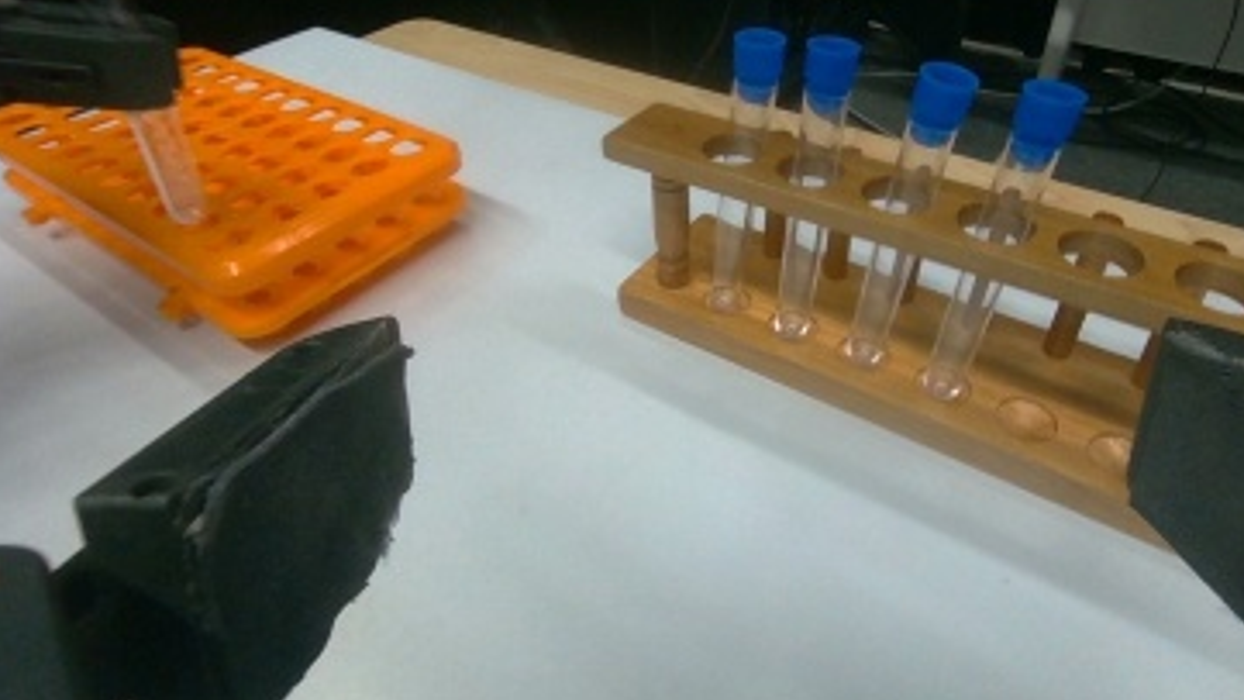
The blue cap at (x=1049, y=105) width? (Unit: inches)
Around 0.6 inches
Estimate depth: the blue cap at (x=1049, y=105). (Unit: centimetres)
Around 19.3 centimetres
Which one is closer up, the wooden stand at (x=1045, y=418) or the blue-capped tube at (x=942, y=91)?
The blue-capped tube
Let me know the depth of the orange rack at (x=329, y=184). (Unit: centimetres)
Around 32.8 centimetres
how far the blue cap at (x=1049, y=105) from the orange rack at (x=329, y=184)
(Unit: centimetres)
Around 28.5 centimetres
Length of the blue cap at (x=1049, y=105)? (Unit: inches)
Around 0.9 inches
